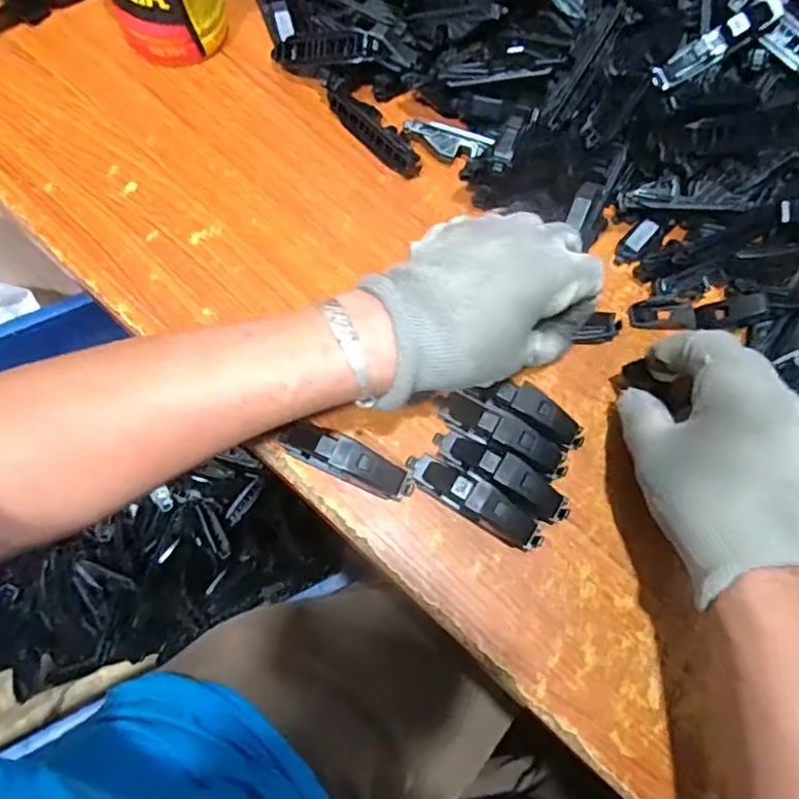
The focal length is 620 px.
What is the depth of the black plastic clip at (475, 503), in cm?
33.5
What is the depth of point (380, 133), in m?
0.408
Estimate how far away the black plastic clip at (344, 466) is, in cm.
33.7
